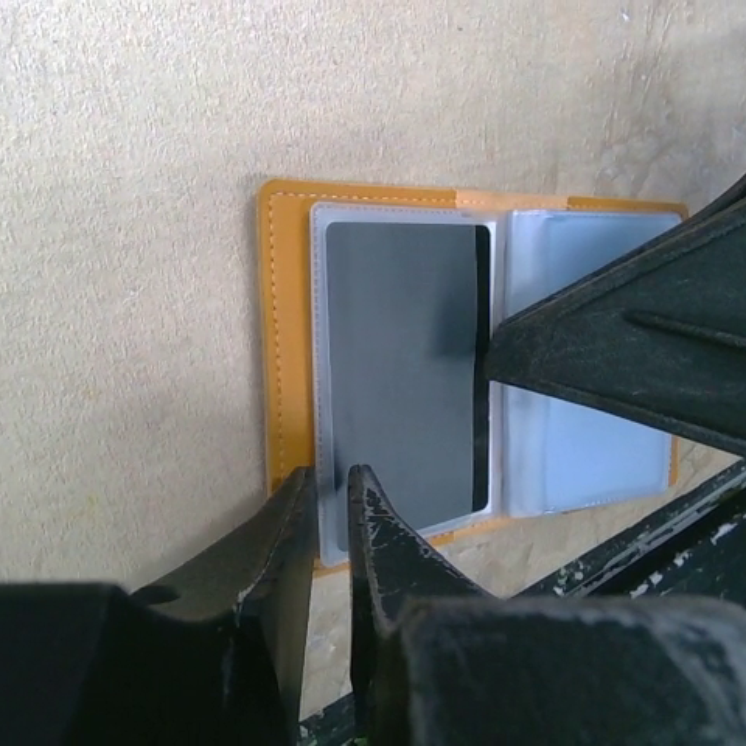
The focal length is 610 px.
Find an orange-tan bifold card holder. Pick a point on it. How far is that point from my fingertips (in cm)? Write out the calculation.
Where the fingertips would meet: pixel (331, 480), depth ≈ 14.8 cm
Orange-tan bifold card holder: pixel (390, 283), depth ≈ 15.8 cm
Ahead = object depth - fingertip depth = 15.8 - 14.8 = 1.0 cm
Right of the fingertips ≈ 1.5 cm
Down from the fingertips ≈ -5.0 cm
Distance = √(ahead² + right² + down²) = √(1.0² + 1.5² + (-5.0)²) = 5.3 cm
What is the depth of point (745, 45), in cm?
22.4
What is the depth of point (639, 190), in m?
0.207
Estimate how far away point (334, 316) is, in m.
0.153
